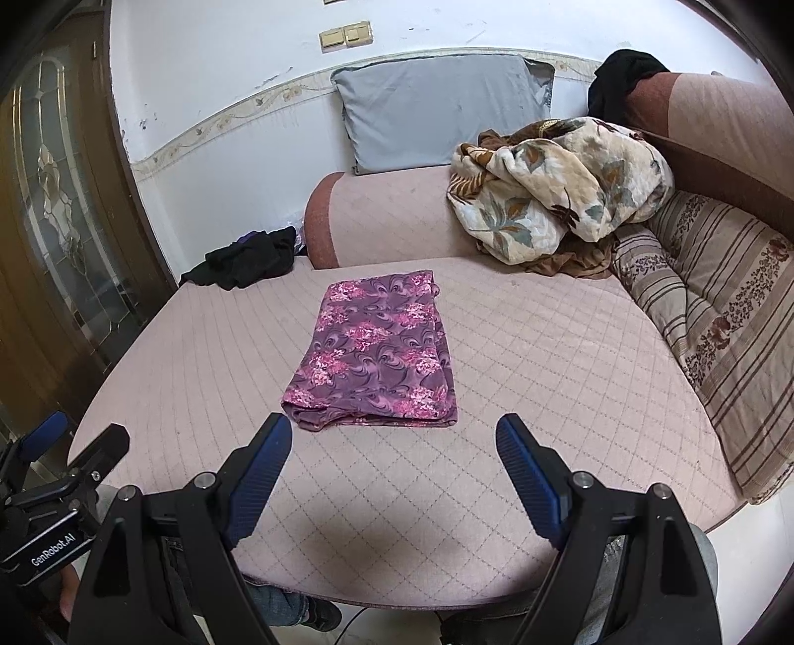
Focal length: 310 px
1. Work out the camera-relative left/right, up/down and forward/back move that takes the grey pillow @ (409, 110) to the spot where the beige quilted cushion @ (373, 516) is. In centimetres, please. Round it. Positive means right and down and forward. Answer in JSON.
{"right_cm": -6, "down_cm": 84, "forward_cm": -42}
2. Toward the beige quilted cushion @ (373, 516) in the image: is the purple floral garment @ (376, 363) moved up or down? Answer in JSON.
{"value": "down"}
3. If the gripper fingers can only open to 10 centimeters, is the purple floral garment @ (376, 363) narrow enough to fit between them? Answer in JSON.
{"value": false}
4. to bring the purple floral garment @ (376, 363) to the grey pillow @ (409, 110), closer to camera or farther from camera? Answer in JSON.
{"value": "farther"}
